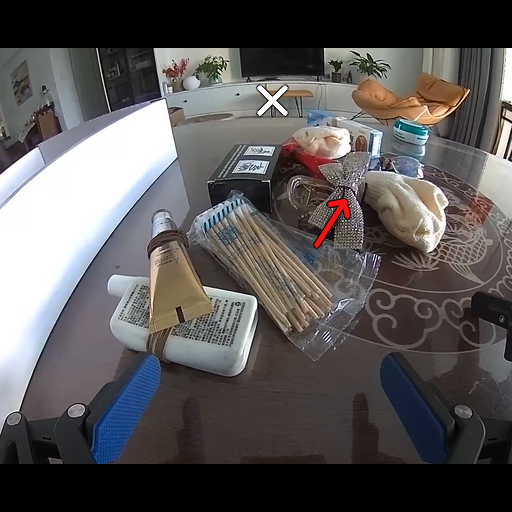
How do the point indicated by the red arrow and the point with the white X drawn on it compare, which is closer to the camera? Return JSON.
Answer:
{"answer": "point indicated by the red arrow"}
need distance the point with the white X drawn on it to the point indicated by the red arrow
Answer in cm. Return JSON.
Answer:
{"answer_cm": 264.1}
